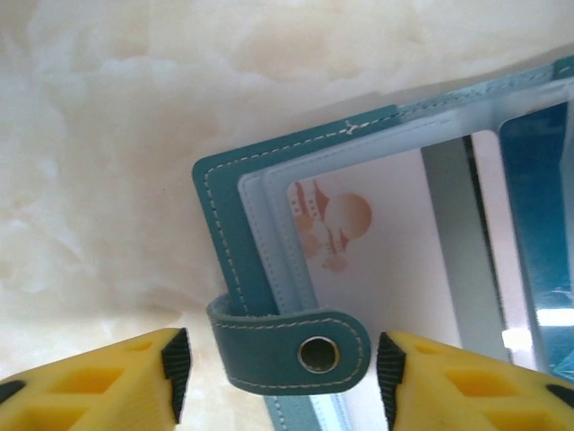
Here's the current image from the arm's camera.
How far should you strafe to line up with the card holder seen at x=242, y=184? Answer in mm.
11mm left
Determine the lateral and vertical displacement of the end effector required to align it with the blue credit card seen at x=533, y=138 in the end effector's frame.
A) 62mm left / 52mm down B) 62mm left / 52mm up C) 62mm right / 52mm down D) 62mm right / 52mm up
D)
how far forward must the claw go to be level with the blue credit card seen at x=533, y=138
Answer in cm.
1.8cm
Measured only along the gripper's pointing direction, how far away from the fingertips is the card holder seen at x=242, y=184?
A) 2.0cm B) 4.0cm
A)
